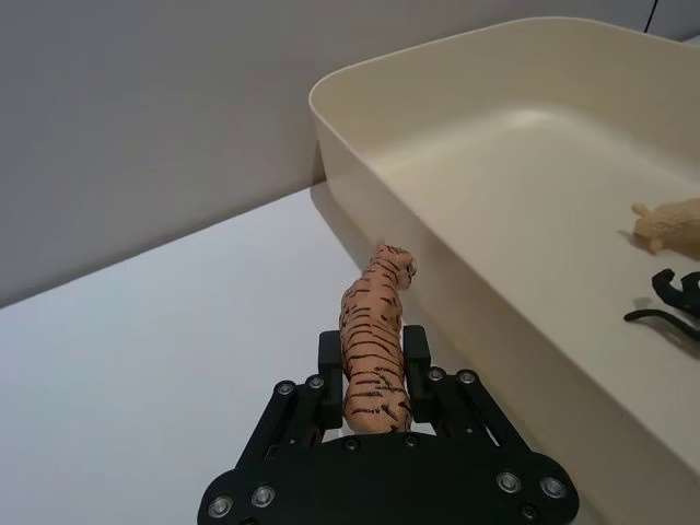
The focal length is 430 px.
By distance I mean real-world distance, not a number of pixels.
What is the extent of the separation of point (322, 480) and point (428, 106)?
286 millimetres

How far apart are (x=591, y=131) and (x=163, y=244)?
1.161ft

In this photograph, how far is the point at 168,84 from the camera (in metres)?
0.237

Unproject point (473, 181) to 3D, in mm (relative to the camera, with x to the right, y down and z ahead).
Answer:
(91, -62, 317)

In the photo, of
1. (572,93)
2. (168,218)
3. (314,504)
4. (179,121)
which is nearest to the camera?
(314,504)

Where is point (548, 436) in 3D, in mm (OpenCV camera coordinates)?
(83, 72, 178)

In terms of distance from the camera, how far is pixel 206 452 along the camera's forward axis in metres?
0.194

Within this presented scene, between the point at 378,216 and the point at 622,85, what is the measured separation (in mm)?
246

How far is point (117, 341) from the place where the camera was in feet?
0.757

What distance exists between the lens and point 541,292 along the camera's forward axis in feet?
0.798

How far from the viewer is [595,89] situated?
13.82 inches

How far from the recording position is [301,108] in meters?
0.289

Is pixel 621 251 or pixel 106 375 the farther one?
pixel 621 251

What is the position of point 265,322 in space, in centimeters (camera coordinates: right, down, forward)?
(-4.7, 3.3, 24.4)

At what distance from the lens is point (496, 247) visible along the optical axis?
26.8cm

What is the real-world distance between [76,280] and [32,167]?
7.0 centimetres

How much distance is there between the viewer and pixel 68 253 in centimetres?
26.5

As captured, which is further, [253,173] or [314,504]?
[253,173]

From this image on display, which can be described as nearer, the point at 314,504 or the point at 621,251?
the point at 314,504

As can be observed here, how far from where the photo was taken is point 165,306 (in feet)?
0.816

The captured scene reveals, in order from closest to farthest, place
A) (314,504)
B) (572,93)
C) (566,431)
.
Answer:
(314,504), (566,431), (572,93)

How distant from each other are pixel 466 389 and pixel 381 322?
1.58 inches

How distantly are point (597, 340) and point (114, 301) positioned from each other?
0.269m
